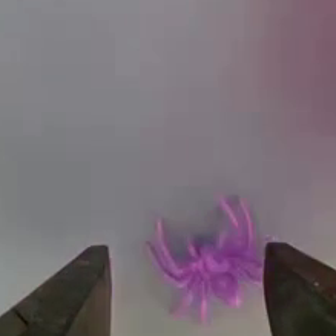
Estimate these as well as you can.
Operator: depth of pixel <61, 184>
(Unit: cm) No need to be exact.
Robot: Roughly 11 cm
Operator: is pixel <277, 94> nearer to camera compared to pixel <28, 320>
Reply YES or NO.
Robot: NO
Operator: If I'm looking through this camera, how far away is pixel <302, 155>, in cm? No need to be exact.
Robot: Roughly 12 cm
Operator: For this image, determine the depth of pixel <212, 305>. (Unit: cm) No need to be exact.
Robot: Roughly 13 cm
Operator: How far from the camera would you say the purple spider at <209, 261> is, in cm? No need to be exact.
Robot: Roughly 12 cm
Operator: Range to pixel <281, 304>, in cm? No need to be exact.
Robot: Roughly 9 cm
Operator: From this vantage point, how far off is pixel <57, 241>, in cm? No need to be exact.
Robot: Roughly 12 cm
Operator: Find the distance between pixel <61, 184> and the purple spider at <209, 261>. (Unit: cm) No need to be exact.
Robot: Roughly 4 cm
